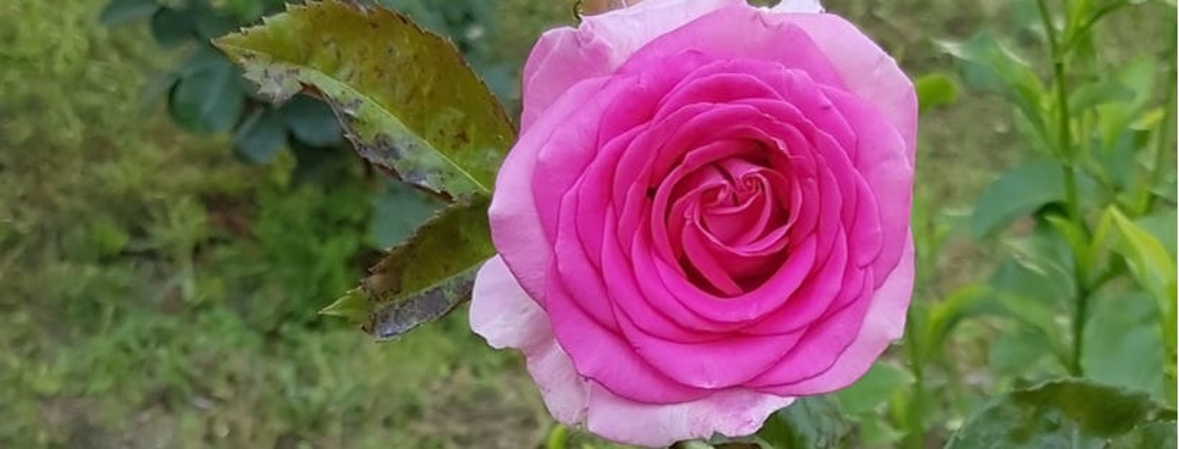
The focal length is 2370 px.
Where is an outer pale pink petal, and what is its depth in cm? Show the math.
Pixel: (522, 202)
Edge pixels: (516, 277), (574, 87)
Size in the image = √((574 − 516)² + (277 − 87)²) = 199 px
True size ≈ 4.2 cm
Depth = focal length × true size / size in the image = 2370 × 4.2 / 199 = 50.0 cm
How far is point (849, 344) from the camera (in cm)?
50.8
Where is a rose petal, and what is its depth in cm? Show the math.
Pixel: (869, 333)
Edge pixels: (820, 393), (912, 236)
Size in the image = √((912 − 820)² + (393 − 236)²) = 182 px
True size ≈ 3.9 cm
Depth = focal length × true size / size in the image = 2370 × 3.9 / 182 = 50.8 cm
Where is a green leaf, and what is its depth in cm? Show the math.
Pixel: (421, 272)
Edge pixels: (360, 325), (489, 202)
Size in the image = √((489 − 360)² + (325 − 202)²) = 178 px
True size ≈ 4.4 cm
Depth = focal length × true size / size in the image = 2370 × 4.4 / 178 = 58.6 cm
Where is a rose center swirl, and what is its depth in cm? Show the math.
Pixel: (725, 218)
Edge pixels: (716, 295), (733, 143)
Size in the image = √((733 − 716)² + (295 − 143)²) = 153 px
True size ≈ 3.3 cm
Depth = focal length × true size / size in the image = 2370 × 3.3 / 153 = 51.1 cm
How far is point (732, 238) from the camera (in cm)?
51.5
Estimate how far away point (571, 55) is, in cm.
51.3
